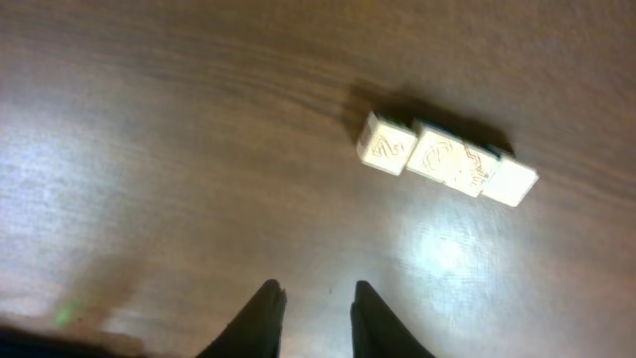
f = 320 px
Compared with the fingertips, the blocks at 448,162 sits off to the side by 3.6 inches to the right.
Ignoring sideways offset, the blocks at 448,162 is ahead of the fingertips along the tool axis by 5.3 inches.
